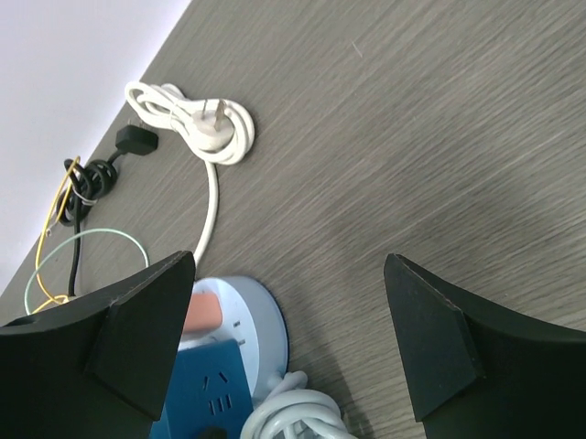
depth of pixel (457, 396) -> 84 mm
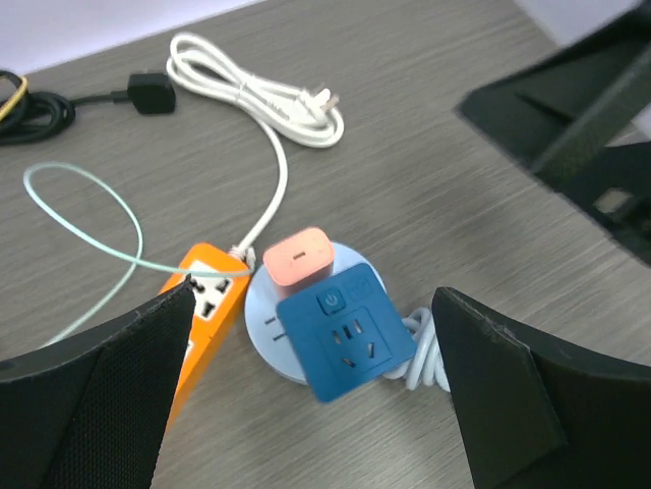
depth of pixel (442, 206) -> 347 mm
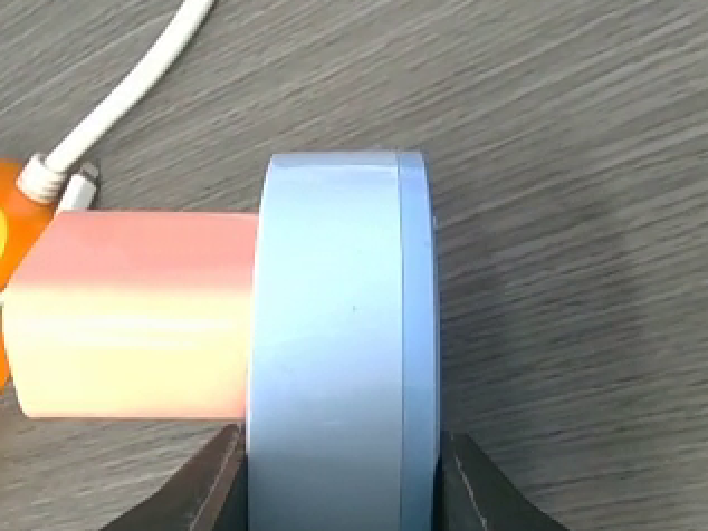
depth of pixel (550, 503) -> 200 mm
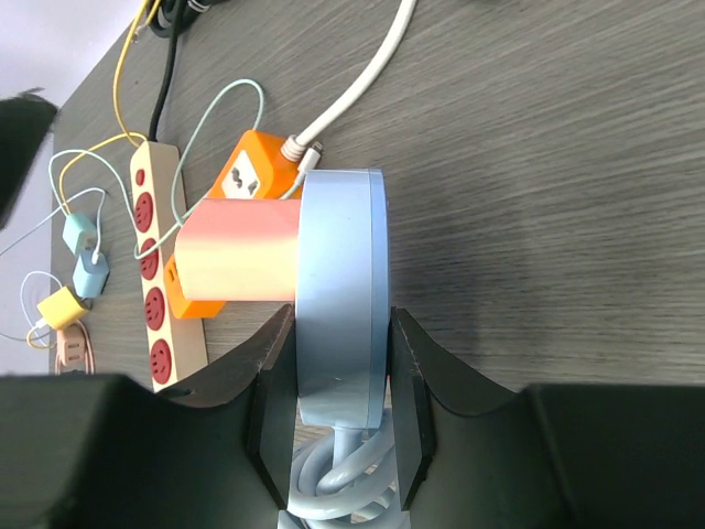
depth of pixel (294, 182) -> 264 mm
